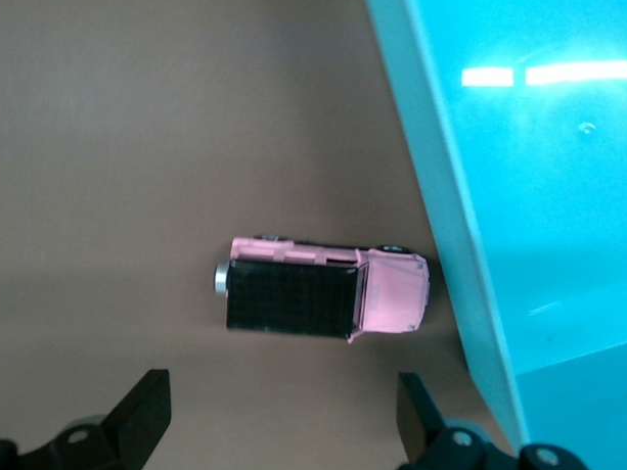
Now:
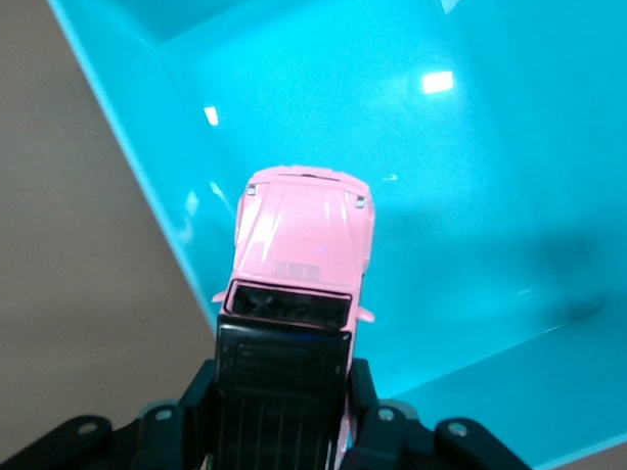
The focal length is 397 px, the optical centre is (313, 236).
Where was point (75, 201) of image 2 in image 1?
[224, 108]
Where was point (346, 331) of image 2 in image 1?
moved
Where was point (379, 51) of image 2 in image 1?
out of view
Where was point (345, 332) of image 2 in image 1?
moved
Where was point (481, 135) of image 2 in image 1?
out of view
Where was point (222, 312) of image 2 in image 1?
moved
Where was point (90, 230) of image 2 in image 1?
[237, 144]
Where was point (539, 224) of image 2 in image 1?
out of view
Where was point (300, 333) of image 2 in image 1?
moved
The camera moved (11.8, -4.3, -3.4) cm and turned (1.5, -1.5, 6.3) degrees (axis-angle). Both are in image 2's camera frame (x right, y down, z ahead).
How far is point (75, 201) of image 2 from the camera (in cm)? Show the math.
In image 1: (224, 108)
Lens distortion: small
Corrected for the turn = (224, 108) rotated by (-1.5, 1.5, -6.3) degrees = (223, 130)
Shift in x = 223 - 75 = 148 px
Pixels from centre = 223 - 313 = -90 px
Depth = (focal length * move right - pixels from centre * move ahead) / shift = (397 * 11.8 - (-90) * (-3.4)) / 148 = (4684.6 - 306) / 148 = 4378.6 / 148 = 29.6 cm
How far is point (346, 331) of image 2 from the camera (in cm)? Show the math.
In image 1: it moved, so can't triangulate
Depth by eye ~ 13.5 cm
